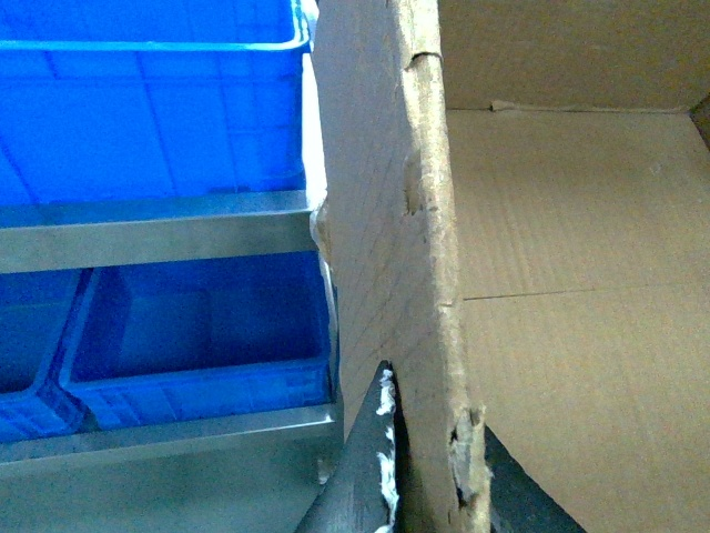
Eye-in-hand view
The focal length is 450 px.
Using depth, how far is the surface at (x=36, y=231) from the surface at (x=653, y=61)?
Answer:
around 551 mm
Using depth, how far is the surface at (x=433, y=485) from the surface at (x=495, y=451)?
Answer:
around 14 mm
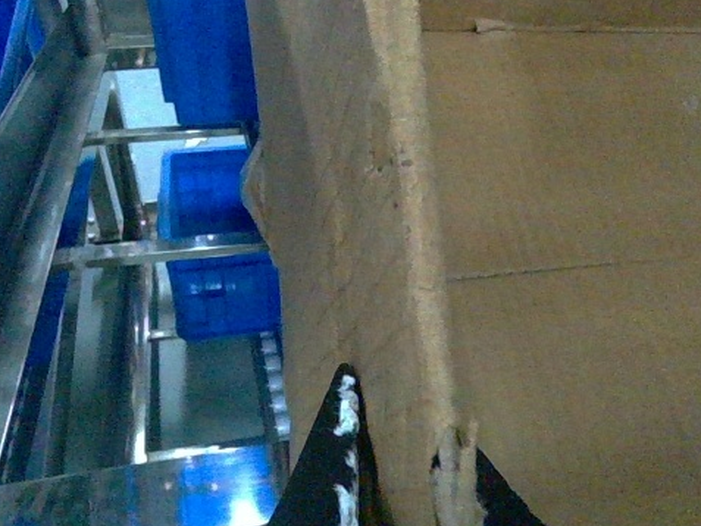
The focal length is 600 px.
Using depth, how far is the surface at (x=413, y=221) from the surface at (x=525, y=243)?
Answer:
around 241 mm
Using depth, how far is the surface at (x=422, y=147) from the surface at (x=381, y=340)?
Answer:
around 27 mm
